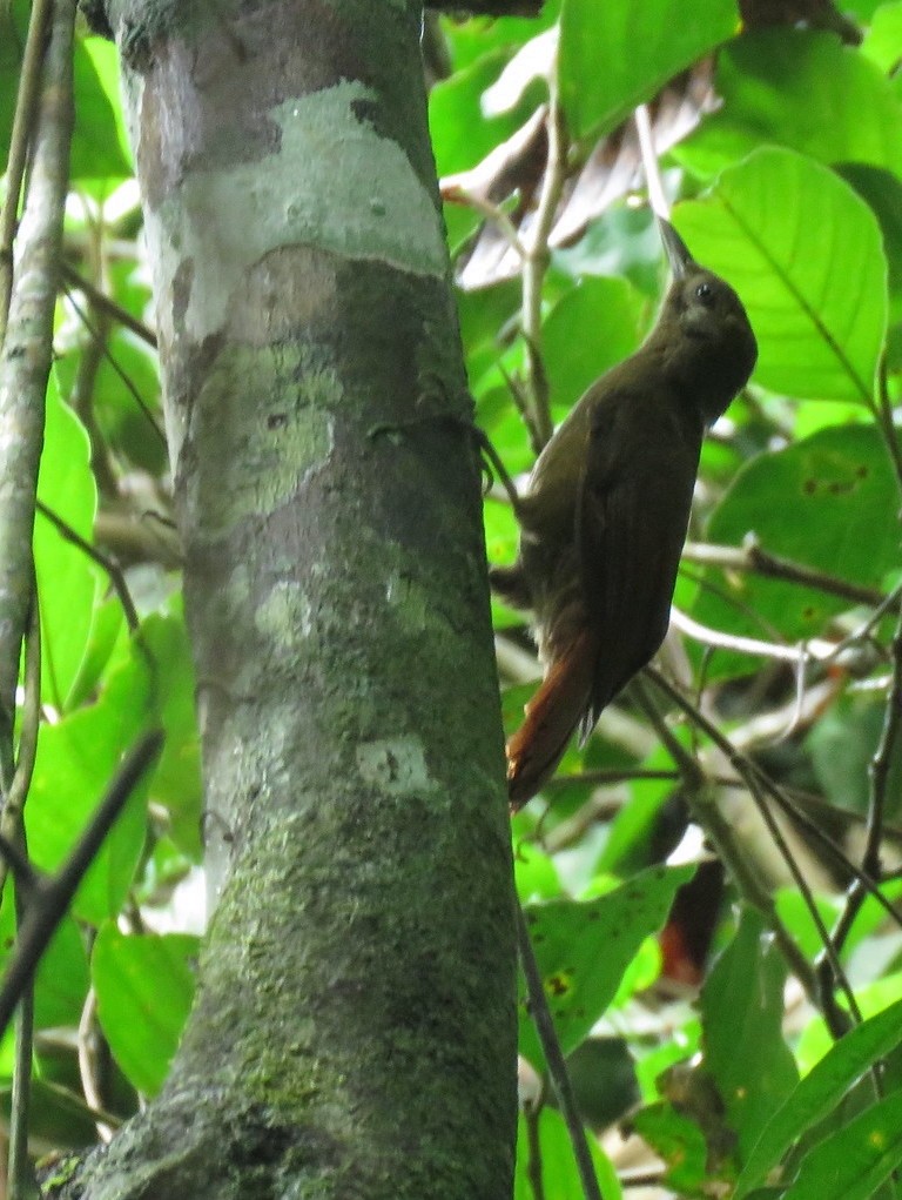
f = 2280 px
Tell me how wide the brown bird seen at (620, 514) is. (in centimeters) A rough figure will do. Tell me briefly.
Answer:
The estimated width of the brown bird seen at (620, 514) is 5 centimeters.
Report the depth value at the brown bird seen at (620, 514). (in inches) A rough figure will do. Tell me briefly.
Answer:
The camera sees the brown bird seen at (620, 514) at a depth of 30 inches.
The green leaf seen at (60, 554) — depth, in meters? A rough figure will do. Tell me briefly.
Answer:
The distance between the lens and the green leaf seen at (60, 554) is 0.64 meters.
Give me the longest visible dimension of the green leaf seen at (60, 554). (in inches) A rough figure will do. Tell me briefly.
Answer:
At full length, the green leaf seen at (60, 554) measures close to 4 inches.
